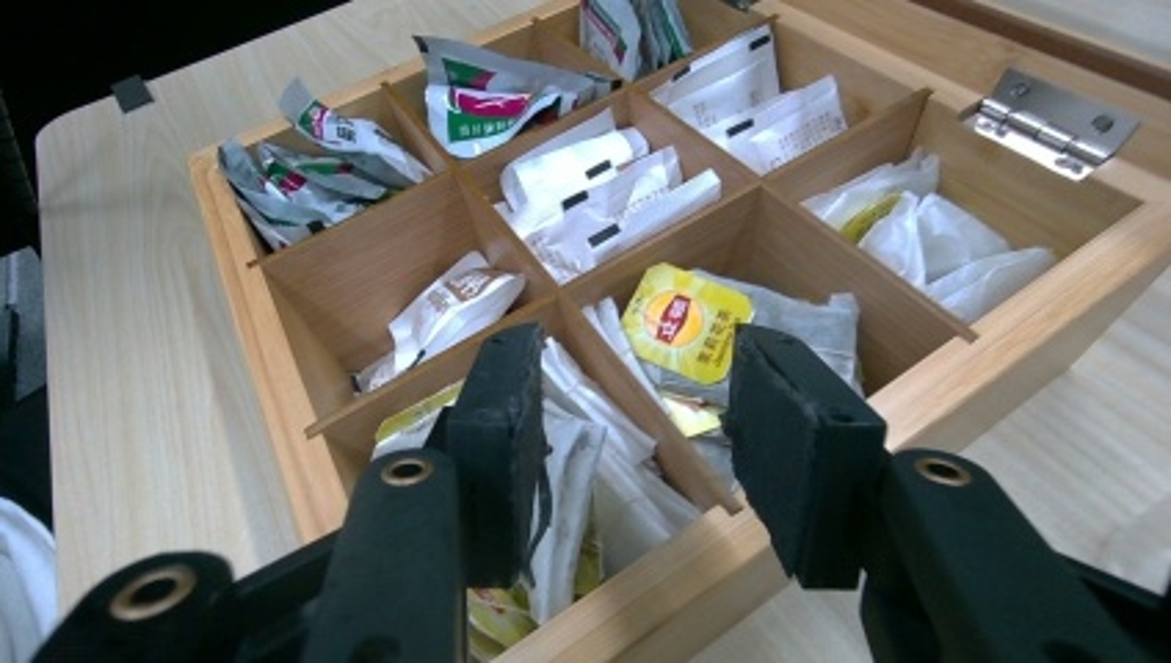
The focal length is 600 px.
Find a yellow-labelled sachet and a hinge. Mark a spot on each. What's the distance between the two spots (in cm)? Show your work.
Yellow-labelled sachet: pixel (686, 310), depth: about 16.5 cm
Hinge: pixel (1059, 128), depth: about 17.4 cm
Gap in the image plane: about 12.3 cm
Depth gap = 17.4 - 16.5 = 0.9 cm
Distance = sqrt(gap in the image plane^2 + depth gap^2) = sqrt(12.3^2 + 0.9^2) = 12.3 cm
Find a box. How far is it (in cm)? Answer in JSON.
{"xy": [318, 294], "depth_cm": 20.1}
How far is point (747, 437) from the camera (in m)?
0.090
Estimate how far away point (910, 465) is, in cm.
6.7
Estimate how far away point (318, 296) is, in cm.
20.1
